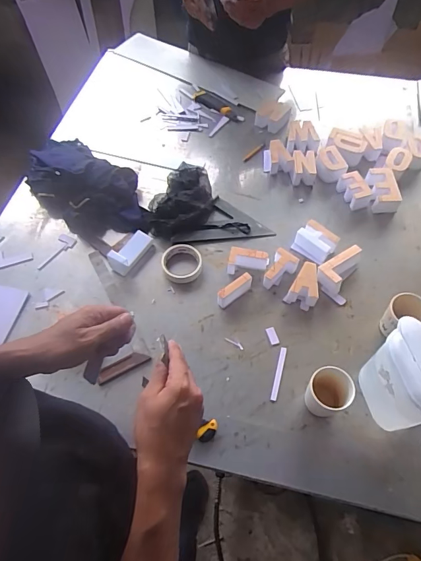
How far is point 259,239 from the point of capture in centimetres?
92.5

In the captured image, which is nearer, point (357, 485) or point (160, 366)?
point (160, 366)

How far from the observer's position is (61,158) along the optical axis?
1.034 m

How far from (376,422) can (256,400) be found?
221 mm

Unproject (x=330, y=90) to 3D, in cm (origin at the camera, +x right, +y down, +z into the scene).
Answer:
(38.0, -59.8, 121.0)

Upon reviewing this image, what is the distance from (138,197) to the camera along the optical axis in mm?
1012

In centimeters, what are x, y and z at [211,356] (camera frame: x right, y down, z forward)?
(0.2, 15.2, 77.1)

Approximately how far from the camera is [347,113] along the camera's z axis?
1.176 m

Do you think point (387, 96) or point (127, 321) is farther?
point (387, 96)

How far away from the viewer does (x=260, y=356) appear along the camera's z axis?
0.771m

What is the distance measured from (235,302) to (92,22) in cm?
208.2

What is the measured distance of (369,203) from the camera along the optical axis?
0.958m

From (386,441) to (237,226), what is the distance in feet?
1.795

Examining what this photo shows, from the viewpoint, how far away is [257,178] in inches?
40.56

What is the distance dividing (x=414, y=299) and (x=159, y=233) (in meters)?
0.560

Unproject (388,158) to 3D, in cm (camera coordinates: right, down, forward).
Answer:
(46.6, -32.1, 100.5)

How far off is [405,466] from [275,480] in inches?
9.05

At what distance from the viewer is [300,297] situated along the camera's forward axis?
2.715 feet

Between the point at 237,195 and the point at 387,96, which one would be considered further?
the point at 387,96

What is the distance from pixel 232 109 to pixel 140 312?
71.3cm

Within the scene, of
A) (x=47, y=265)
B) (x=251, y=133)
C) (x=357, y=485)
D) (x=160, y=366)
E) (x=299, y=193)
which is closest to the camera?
(x=160, y=366)

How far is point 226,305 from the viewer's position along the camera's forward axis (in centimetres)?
82.5

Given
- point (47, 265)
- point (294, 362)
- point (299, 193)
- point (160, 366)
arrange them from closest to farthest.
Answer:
point (160, 366), point (294, 362), point (47, 265), point (299, 193)
